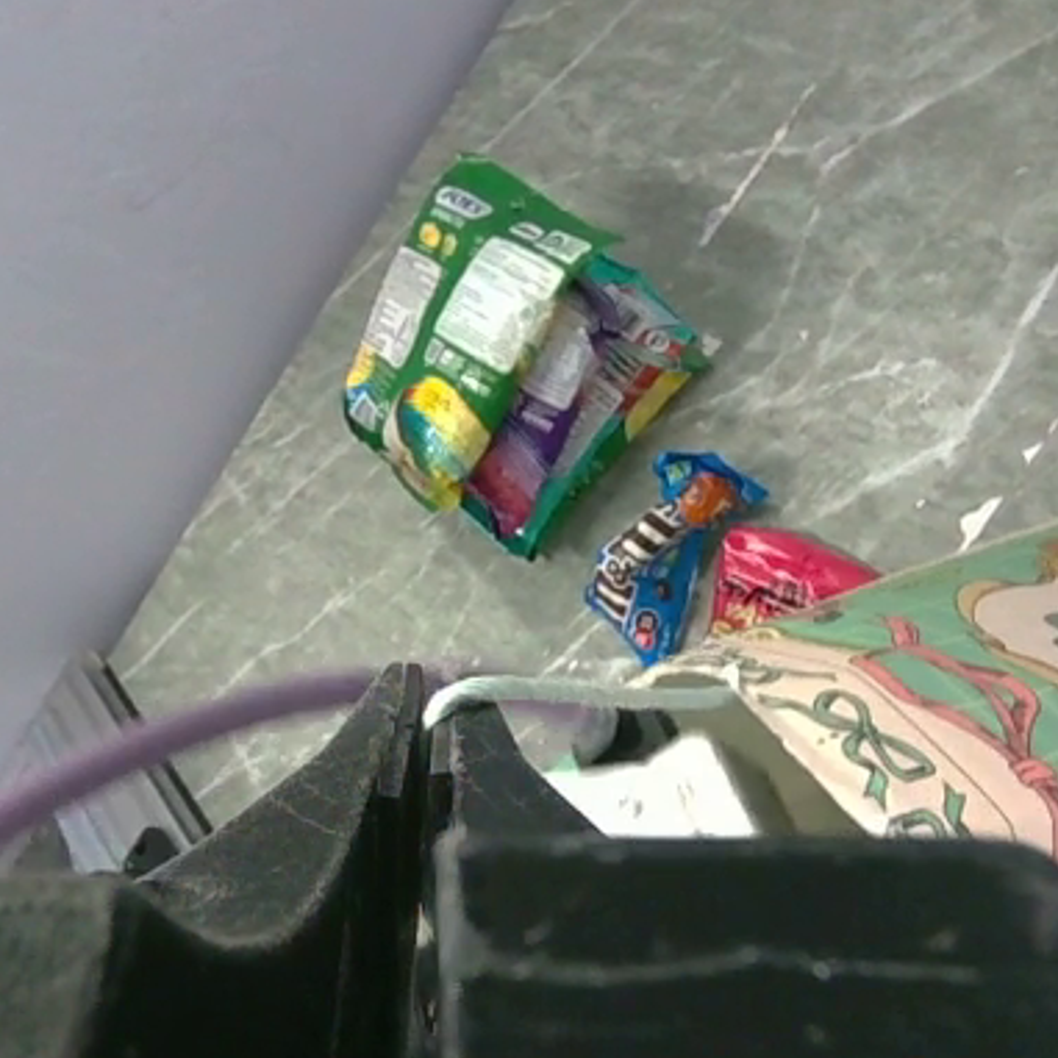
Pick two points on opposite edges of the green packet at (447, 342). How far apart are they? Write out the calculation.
True size ~ 15.8 cm
Edges: (382, 454), (536, 193)
Size in the image = sqrt((536 - 382)**2 + (454 - 193)**2) = 303 px
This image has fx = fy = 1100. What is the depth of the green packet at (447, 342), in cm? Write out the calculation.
Depth = focal length * true size / size in the image = 1100 * 15.8 / 303 = 57.4 cm
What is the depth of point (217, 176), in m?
0.758
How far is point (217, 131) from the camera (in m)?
0.742
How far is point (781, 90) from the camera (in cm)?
61.6
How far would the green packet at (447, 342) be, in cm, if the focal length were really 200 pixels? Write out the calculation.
Depth = focal length * true size / size in the image = 200 * 15.8 / 303 = 10.4 cm
